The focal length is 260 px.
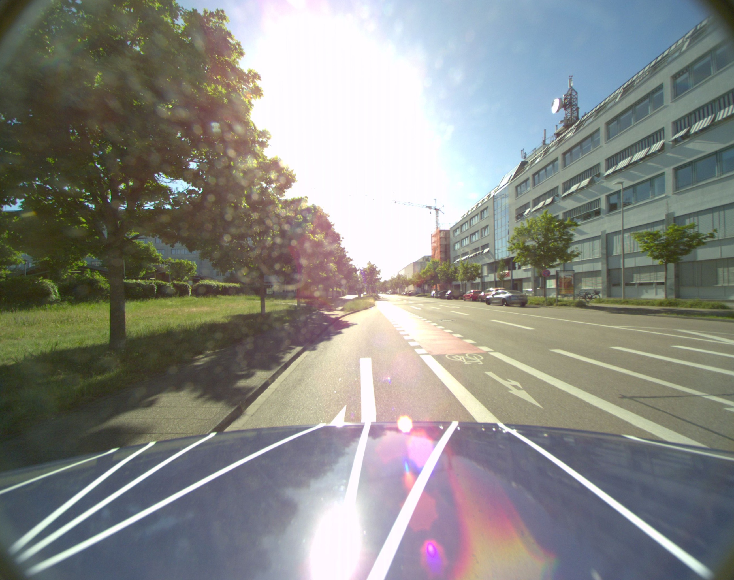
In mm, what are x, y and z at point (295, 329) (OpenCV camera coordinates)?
(-3104, 1547, 11012)

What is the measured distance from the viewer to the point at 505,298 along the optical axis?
75.0ft

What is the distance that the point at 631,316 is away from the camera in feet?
45.0

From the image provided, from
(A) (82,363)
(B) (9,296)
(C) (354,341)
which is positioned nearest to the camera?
(A) (82,363)

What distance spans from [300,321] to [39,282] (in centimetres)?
1852

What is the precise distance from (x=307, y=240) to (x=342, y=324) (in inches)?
192

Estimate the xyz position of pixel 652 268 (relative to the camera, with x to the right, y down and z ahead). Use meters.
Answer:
(23.63, -2.00, 21.40)

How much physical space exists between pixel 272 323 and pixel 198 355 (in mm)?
6290

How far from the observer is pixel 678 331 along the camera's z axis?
889 centimetres

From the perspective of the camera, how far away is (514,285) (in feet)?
136

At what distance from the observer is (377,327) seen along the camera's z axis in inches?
469

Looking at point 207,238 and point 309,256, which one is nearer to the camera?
point 207,238

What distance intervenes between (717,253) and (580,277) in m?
11.2

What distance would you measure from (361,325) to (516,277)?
36716 millimetres

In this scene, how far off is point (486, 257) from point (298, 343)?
4952cm

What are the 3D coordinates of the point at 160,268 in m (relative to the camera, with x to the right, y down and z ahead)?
(-27.63, -3.21, 34.25)

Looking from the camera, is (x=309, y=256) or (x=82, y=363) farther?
(x=309, y=256)

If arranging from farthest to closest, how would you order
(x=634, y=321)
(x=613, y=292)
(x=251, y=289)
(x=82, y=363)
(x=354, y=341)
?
(x=251, y=289) → (x=613, y=292) → (x=634, y=321) → (x=354, y=341) → (x=82, y=363)

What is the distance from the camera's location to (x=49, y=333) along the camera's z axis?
9.83 metres

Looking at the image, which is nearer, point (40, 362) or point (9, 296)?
point (40, 362)

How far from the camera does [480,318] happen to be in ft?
46.4

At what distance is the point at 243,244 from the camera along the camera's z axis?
47.0ft

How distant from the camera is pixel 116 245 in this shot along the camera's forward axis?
5.51m
